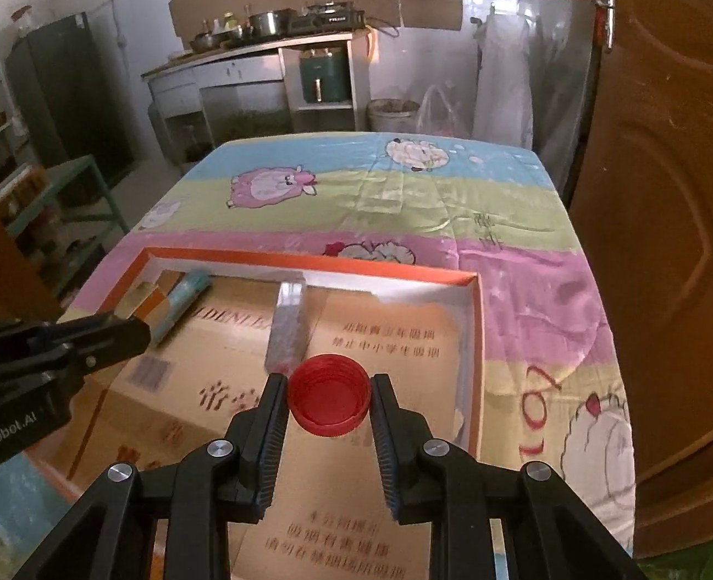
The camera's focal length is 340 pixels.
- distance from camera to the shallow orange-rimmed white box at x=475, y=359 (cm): 19
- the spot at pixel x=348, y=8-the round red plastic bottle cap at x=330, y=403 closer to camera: round red plastic bottle cap at x=330, y=403
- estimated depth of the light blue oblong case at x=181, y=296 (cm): 26
